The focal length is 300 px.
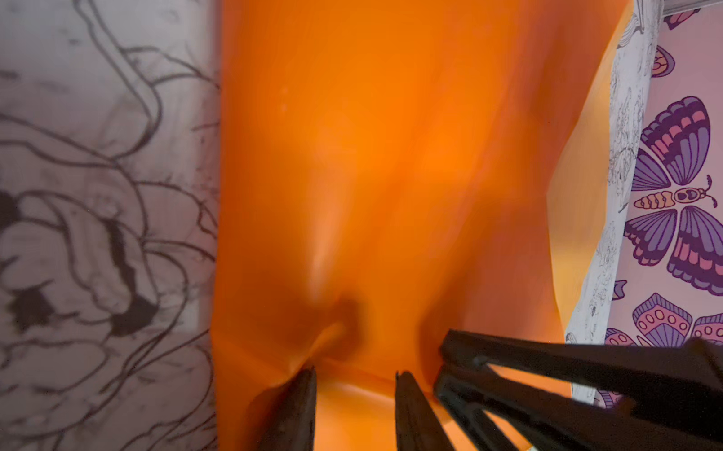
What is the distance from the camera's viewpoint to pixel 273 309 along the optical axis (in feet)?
0.262

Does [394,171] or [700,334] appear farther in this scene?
[700,334]

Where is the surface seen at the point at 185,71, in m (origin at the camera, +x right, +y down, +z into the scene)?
(-0.037, -0.030, 0.062)

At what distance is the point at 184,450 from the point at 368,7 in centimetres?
11.1

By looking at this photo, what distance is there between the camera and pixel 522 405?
0.097m

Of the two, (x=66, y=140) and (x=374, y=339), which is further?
(x=374, y=339)

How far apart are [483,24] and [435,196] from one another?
56mm

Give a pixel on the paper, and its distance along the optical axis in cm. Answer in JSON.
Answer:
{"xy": [383, 140], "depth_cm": 8.5}

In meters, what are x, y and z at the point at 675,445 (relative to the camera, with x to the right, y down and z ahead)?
(0.081, 0.053, 0.082)

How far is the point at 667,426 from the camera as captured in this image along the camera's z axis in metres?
0.103

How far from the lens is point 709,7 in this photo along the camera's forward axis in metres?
0.549

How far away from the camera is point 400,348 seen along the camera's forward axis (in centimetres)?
12.0

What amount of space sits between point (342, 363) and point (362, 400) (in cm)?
1.7

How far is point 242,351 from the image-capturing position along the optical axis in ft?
0.250

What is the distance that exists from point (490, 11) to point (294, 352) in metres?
0.121

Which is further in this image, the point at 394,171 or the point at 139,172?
the point at 394,171

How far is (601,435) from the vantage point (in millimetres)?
86

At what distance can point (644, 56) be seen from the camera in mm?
476
